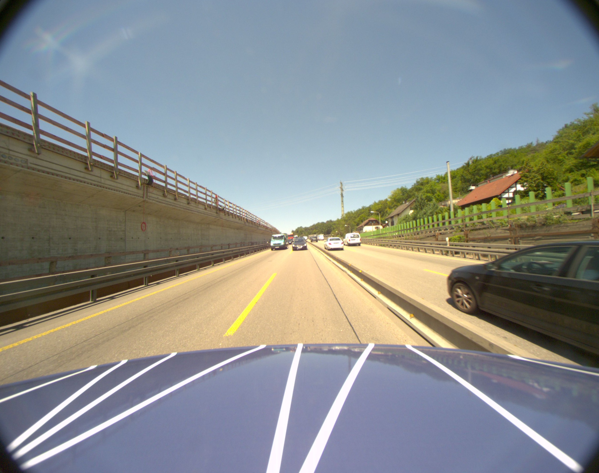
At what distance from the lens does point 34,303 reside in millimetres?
4454

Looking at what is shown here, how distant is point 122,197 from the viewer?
9.77 metres

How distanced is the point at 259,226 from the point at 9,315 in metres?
36.9

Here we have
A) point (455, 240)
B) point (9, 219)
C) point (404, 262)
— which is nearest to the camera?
point (9, 219)

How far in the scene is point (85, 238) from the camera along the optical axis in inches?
354

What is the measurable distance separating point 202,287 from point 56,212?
6.35 meters

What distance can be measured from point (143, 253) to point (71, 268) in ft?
12.5

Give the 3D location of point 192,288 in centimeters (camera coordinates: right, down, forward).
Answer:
(-388, 178, 757)

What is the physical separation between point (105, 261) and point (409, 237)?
883 inches

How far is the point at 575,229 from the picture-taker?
804 centimetres

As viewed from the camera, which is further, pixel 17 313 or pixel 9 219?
pixel 9 219

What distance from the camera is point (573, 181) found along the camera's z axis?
37.9 meters

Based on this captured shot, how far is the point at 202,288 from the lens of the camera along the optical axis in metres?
7.54

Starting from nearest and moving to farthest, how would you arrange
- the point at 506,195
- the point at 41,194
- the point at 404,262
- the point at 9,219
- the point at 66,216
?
the point at 9,219 → the point at 41,194 → the point at 66,216 → the point at 404,262 → the point at 506,195

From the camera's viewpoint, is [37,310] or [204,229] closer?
[37,310]

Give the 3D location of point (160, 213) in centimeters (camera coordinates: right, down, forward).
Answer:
(-881, -156, 1322)

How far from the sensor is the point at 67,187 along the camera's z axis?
24.8 feet

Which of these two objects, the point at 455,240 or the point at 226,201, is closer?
the point at 455,240

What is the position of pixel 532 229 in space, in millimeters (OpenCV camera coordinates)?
(10585, -415, 9593)

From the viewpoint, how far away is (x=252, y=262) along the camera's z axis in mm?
15148

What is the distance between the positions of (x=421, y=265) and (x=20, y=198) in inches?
647

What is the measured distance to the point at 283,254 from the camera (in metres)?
21.0

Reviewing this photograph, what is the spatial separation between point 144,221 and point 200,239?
682cm
